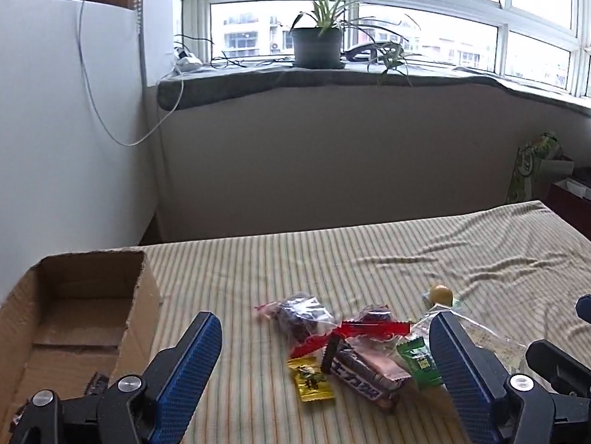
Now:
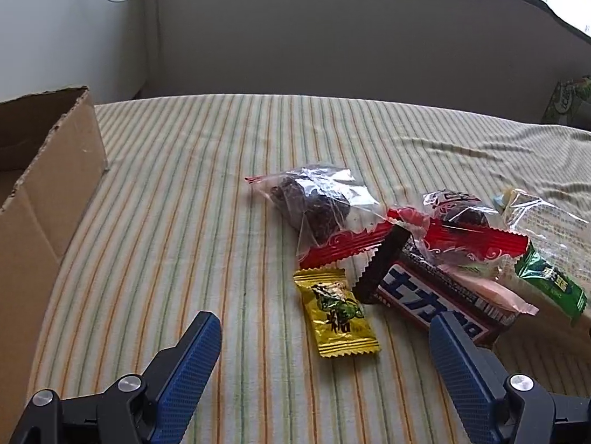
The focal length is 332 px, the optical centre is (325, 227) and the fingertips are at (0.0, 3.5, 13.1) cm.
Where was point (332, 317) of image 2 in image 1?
[308, 382]
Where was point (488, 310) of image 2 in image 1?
[381, 380]
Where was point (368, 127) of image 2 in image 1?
[334, 254]
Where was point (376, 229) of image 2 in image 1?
[331, 332]
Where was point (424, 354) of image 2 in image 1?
[360, 400]
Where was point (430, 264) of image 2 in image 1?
[353, 352]
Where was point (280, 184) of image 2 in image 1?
[275, 310]
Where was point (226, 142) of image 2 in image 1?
[238, 280]
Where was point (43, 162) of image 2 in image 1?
[135, 309]
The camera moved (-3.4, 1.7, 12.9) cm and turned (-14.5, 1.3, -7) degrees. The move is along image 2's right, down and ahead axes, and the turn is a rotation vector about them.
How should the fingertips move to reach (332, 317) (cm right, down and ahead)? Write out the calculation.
Match in image 1: (308, 382)
Lens distortion: too large to triangulate
Depth ≈ 13.7 cm
Right of the camera = (x - centre x) * depth / focal length = (332 - 325) * 13.7 / 332 = 0.3 cm
Down from the camera = (y - centre y) * depth / focal length = (317 - 227) * 13.7 / 332 = 3.7 cm
From the fingertips = (right, down, depth) - fingertips = (0.3, 3.7, 13.7) - (0.0, 3.5, 13.1) = (0.3, 0.2, 0.6) cm
Between the fingers? maybe
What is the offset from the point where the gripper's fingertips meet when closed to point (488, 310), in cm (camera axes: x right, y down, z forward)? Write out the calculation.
Match in image 1: (381, 380)
Lens distortion: too large to triangulate
Depth ≈ 12.0 cm
Right of the camera ≈ 6.6 cm
Down from the camera ≈ 3.3 cm
From the fingertips = (right, down, depth) - fingertips = (6.6, 3.3, 12.0) - (0.0, 3.5, 13.1) = (6.6, -0.2, -1.1) cm
Between the fingers? no
